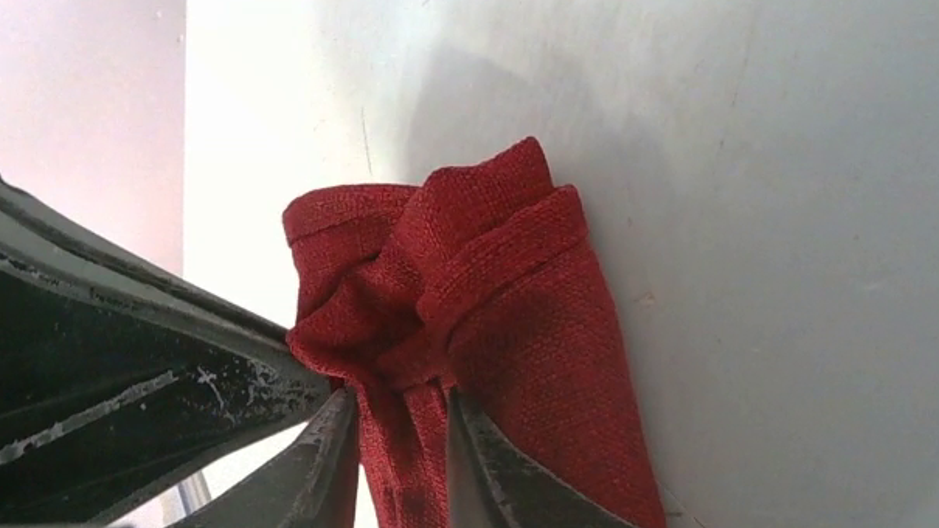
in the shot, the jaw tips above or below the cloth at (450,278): below
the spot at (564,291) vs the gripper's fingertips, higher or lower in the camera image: higher
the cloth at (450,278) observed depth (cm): 12
